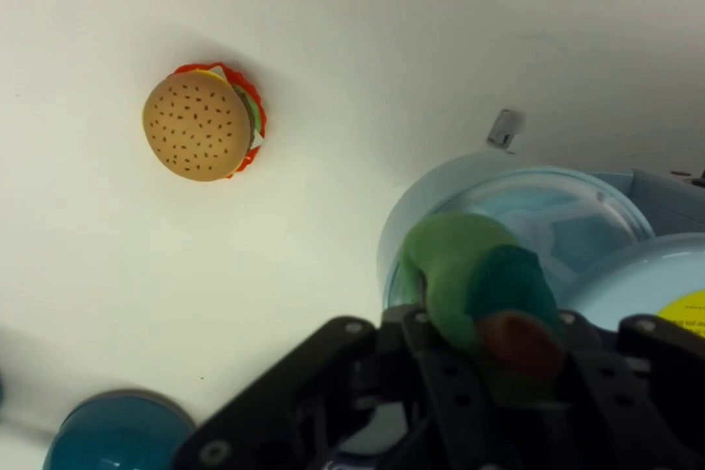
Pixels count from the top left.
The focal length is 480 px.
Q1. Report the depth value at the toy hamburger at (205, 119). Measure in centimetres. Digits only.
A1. 29.1

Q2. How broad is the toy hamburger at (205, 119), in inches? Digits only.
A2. 3.2

